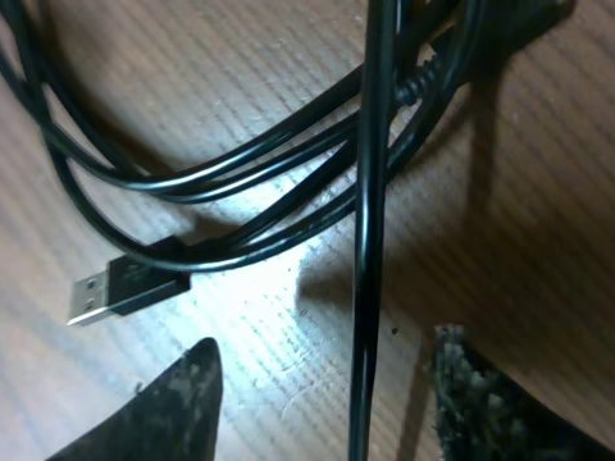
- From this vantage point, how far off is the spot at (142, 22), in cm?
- About 11.1 cm from the camera.
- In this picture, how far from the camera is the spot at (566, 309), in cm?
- The camera is 9.1 cm from the spot at (566, 309).
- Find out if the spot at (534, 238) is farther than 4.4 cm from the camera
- yes
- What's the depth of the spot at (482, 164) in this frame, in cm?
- The spot at (482, 164) sits about 9.1 cm away.
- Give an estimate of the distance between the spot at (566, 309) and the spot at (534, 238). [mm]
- Just about 18 mm.
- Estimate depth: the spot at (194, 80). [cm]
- Approximately 11.0 cm.
